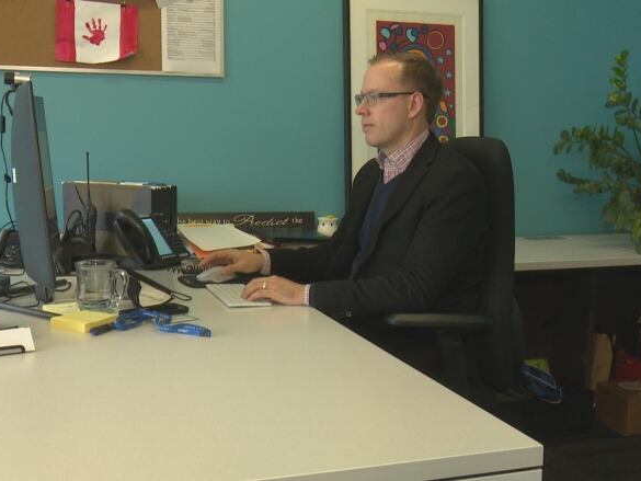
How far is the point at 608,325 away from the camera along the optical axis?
10.4 ft

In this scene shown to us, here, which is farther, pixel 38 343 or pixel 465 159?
pixel 465 159

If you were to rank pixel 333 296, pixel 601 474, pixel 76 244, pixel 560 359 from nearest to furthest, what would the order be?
1. pixel 333 296
2. pixel 76 244
3. pixel 601 474
4. pixel 560 359

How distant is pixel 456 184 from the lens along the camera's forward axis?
1.83m

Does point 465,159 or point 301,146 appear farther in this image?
point 301,146

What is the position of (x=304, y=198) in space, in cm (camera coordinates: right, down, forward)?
(-7, -17, 296)

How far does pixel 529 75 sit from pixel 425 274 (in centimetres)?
175

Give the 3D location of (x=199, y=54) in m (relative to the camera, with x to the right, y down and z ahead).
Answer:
(-0.45, -0.69, 2.75)

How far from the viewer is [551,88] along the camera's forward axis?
3242 mm

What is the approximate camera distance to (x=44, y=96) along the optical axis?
2609mm

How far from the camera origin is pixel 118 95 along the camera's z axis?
269 cm

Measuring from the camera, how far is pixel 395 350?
6.04 feet

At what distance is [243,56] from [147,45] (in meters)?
0.36

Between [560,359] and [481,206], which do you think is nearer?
[481,206]

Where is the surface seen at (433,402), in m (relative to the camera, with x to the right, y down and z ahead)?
(0.15, 0.22, 1.01)

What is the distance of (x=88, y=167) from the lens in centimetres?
248

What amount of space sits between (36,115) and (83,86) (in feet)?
4.05

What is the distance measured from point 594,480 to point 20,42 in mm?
2446

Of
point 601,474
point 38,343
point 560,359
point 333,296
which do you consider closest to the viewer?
point 38,343

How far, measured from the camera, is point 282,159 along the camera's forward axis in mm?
2912

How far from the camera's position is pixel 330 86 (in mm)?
2935

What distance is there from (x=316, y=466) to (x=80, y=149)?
2.13m

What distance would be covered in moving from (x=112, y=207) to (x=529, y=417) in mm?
1764
